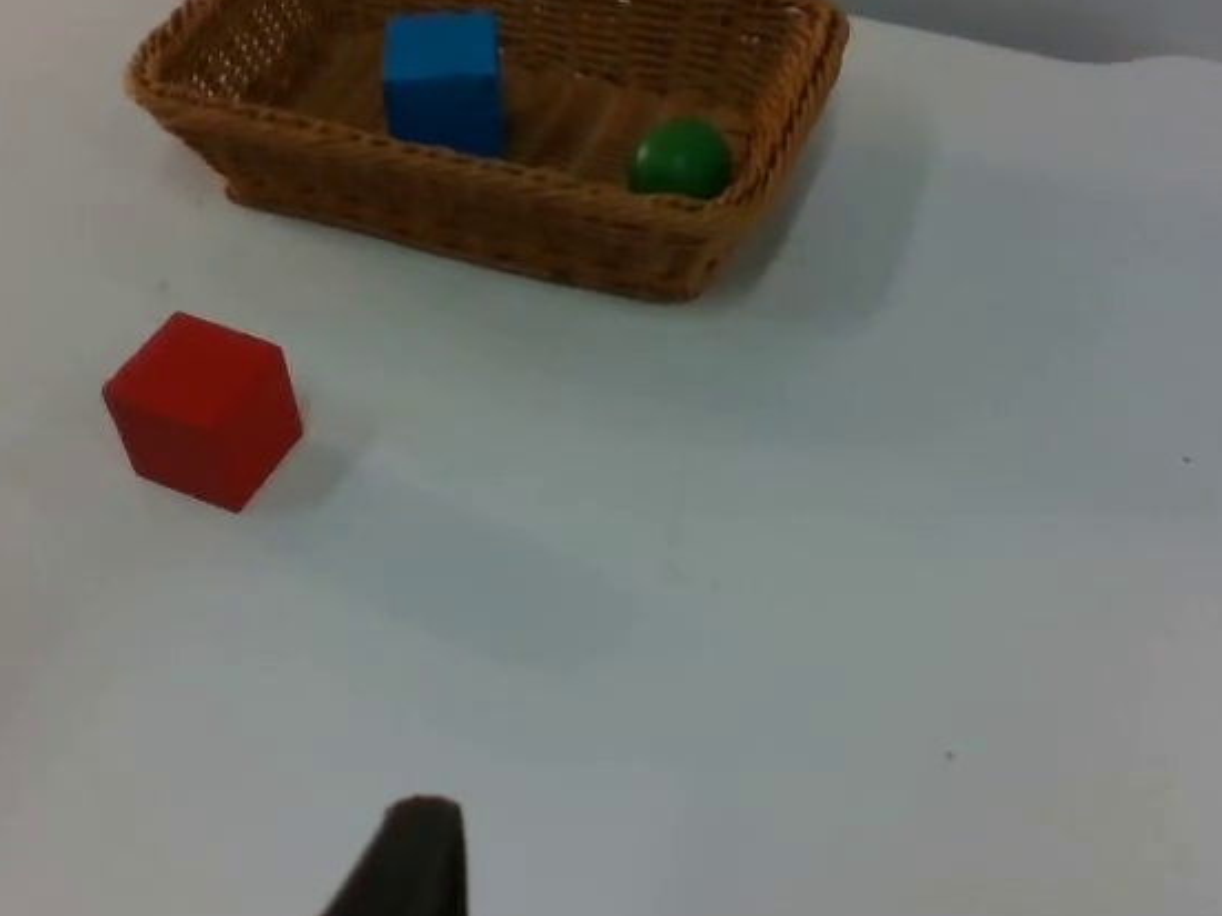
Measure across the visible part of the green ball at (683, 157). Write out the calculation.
Actual size ≈ 4.3 cm
Endpoints: (634, 152), (736, 163)
Size in pixels = √((736 − 634)² + (163 − 152)²) = 103 px
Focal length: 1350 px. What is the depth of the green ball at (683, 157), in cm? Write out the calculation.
Depth = focal length × actual size / size in pixels = 1350 × 4.3 / 103 = 56.4 cm
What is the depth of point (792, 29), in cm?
63.3
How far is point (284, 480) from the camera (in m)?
0.532
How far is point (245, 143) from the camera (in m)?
0.583
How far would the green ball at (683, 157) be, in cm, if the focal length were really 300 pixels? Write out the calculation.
Depth = focal length × actual size / size in pixels = 300 × 4.3 / 103 = 12.5 cm
